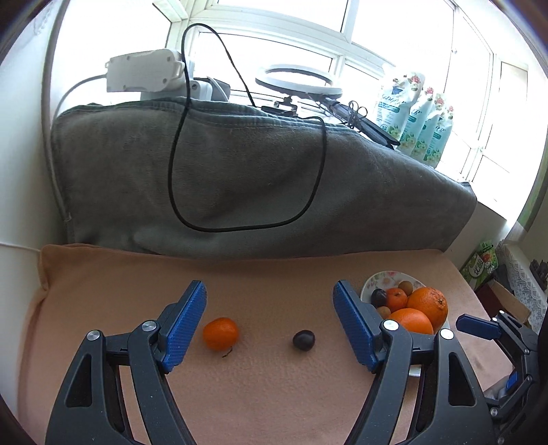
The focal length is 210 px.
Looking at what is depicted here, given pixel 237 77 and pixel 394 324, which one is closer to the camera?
pixel 394 324

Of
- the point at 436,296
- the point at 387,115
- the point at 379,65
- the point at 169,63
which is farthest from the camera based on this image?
the point at 379,65

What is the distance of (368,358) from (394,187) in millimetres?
261

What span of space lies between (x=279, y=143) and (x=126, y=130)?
16.5 centimetres

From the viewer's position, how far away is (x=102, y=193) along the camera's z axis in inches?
7.77

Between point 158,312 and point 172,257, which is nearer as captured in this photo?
point 158,312

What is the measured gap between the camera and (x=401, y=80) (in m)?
0.34

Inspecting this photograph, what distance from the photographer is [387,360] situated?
53 mm

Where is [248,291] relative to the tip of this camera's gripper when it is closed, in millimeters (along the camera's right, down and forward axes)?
(-27, 46, 125)

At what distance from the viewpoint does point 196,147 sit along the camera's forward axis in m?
0.18

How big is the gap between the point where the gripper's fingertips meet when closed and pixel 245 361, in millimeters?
119

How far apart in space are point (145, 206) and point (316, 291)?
250mm

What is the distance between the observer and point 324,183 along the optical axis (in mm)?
241

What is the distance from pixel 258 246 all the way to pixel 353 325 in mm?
188

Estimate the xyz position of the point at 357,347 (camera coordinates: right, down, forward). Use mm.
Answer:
(38, 52, 74)

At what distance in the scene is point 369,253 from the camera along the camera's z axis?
349 millimetres

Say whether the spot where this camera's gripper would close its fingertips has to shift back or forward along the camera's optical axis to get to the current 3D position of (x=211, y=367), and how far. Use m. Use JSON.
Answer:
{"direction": "forward", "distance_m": 0.041}

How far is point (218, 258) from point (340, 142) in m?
0.21

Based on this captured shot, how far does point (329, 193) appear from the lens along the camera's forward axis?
245mm

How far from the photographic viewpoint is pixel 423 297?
0.23 meters

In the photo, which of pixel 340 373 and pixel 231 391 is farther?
pixel 340 373

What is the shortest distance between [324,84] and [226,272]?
0.51 m

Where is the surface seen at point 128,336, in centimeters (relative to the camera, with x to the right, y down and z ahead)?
(-6.0, 4.6, 6.5)

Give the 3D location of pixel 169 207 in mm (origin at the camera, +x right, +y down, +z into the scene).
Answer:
(-118, -24, 225)

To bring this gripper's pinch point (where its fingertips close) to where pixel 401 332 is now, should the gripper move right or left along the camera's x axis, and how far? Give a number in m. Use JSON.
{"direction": "right", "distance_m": 0.053}

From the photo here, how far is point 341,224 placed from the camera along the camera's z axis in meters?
0.27

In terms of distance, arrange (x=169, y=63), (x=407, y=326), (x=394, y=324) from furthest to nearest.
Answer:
(x=407, y=326), (x=169, y=63), (x=394, y=324)
